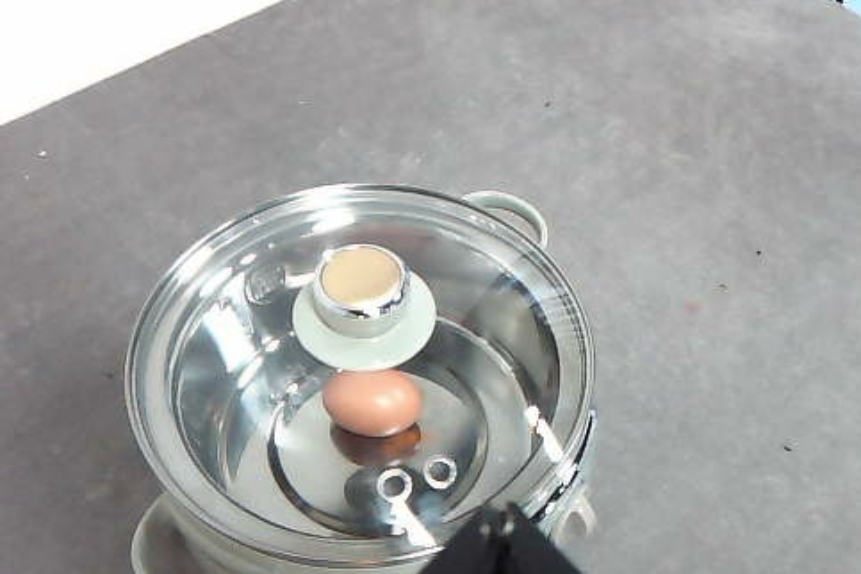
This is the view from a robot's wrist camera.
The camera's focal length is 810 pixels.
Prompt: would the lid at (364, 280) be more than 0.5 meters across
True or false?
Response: false

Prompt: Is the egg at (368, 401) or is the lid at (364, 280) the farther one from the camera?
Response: egg

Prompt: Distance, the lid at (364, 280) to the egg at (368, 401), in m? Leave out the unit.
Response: 0.093

